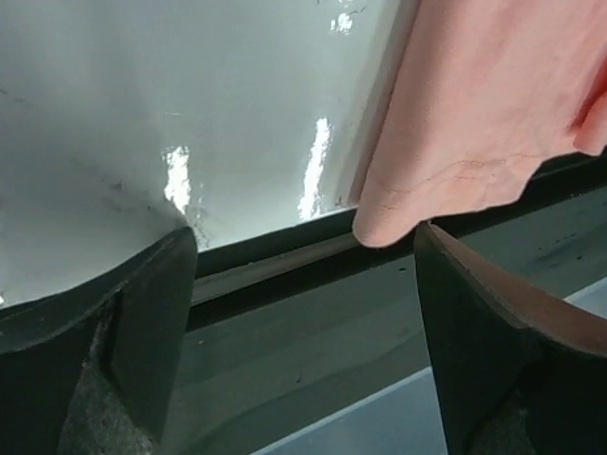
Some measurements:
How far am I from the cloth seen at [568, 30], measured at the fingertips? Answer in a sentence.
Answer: The cloth seen at [568, 30] lies roughly 113 millimeters from the fingertips.
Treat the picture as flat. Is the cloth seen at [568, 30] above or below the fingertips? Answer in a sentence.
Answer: In the picture, the cloth seen at [568, 30] is above the fingertips.
